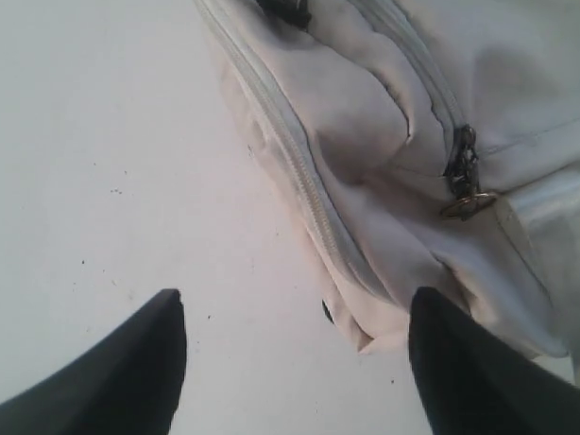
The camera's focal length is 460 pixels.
Q1. Give the 3D distance separating the spot at (525,127) and the spot at (546,272).
A1. About 70 millimeters.

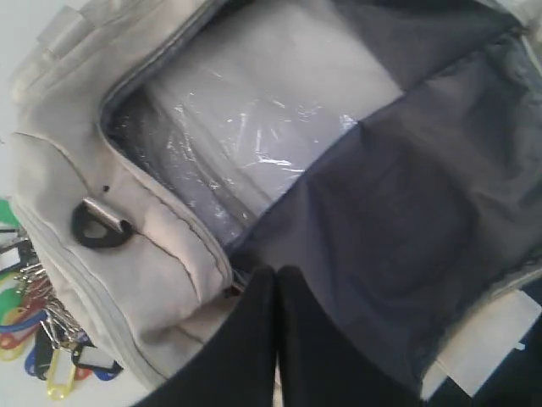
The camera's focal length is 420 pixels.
Q2. Give the 3D distance separating the spot at (364,209) and the spot at (478,44).
A2. About 202 millimeters.

